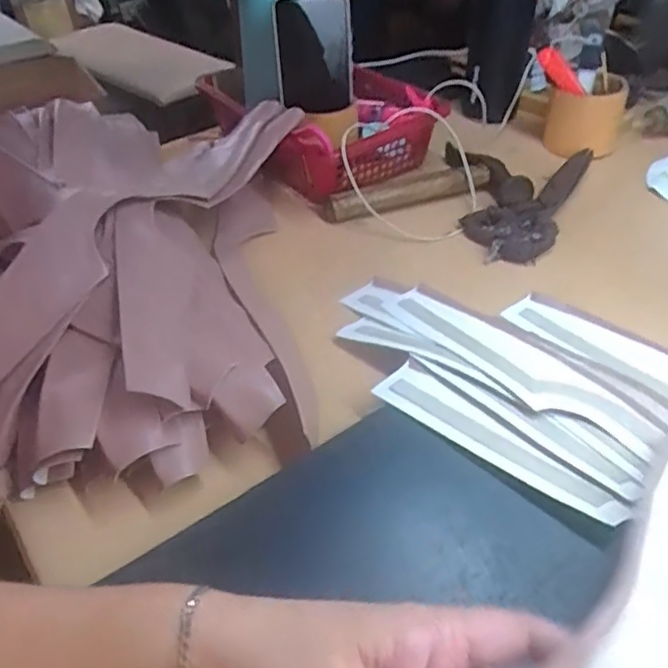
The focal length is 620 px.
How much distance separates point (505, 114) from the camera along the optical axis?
749 mm

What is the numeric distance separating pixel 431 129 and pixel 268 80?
9.60 inches

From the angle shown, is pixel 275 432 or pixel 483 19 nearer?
pixel 275 432

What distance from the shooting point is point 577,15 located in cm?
98.5

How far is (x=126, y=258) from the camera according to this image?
0.452 metres

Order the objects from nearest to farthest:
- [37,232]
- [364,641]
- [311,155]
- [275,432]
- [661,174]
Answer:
[364,641], [275,432], [37,232], [311,155], [661,174]

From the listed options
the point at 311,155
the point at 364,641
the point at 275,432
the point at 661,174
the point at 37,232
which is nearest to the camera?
the point at 364,641

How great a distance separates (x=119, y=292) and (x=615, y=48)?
1070 millimetres

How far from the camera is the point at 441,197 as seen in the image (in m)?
0.640

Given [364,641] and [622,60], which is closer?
[364,641]

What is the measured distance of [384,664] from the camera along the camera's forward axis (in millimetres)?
223

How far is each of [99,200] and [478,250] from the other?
1.092ft

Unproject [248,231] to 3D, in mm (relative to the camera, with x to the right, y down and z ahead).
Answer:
(-82, -99, 603)

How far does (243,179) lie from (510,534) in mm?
394

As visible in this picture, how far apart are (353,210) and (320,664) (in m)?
0.460

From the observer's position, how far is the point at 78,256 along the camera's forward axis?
1.511 feet

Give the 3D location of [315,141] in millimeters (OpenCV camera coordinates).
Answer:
(-17, -174, 564)

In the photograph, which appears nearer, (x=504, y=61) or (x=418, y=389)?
(x=418, y=389)

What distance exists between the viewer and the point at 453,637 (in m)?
0.227

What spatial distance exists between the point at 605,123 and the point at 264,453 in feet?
1.773

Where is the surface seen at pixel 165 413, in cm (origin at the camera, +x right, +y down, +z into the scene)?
(-10.6, 5.0, 39.3)

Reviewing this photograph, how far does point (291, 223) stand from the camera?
0.632 meters

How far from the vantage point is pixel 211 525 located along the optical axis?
367 millimetres
